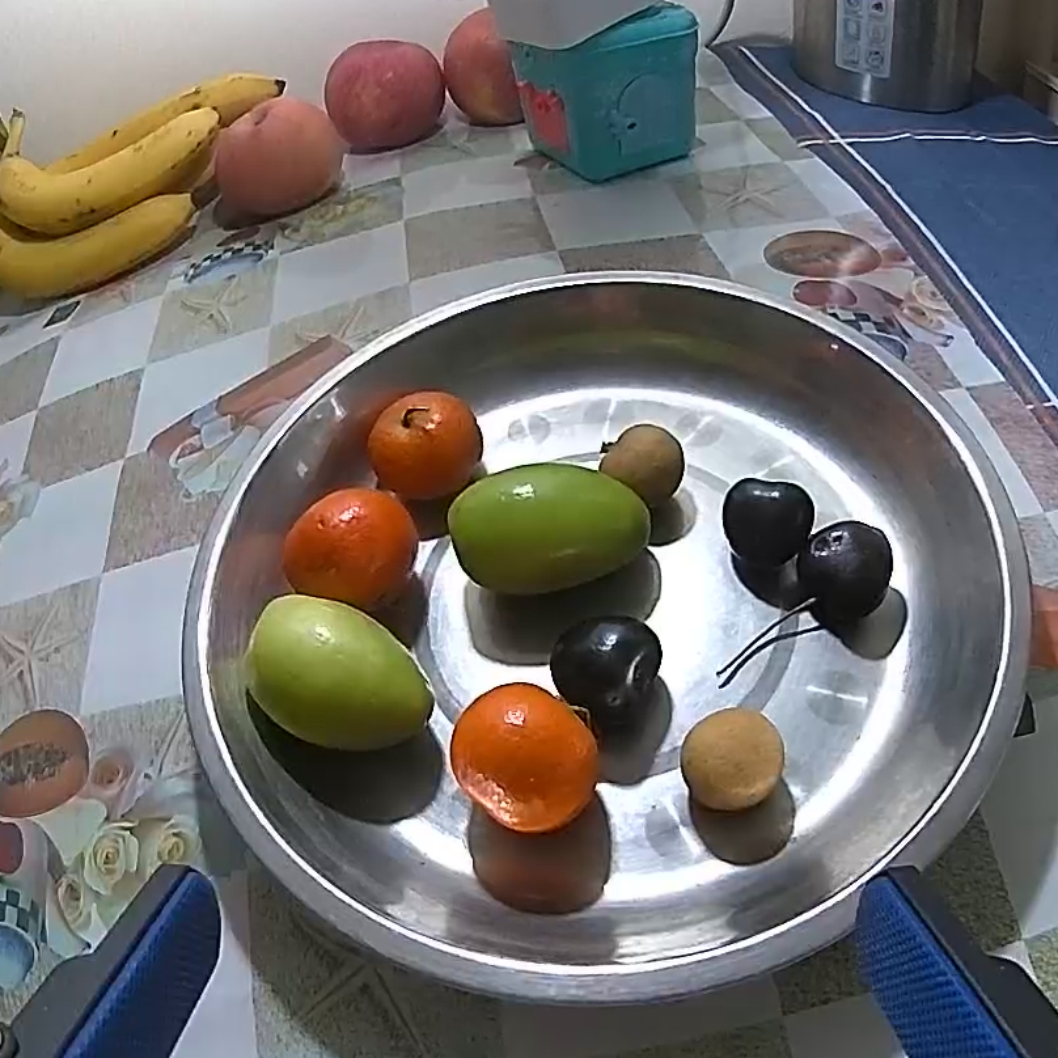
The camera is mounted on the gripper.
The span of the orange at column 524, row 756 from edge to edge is 36 mm.
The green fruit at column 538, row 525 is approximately 35 mm in width.
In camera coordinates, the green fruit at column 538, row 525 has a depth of 214 mm.
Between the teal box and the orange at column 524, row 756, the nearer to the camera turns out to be the orange.
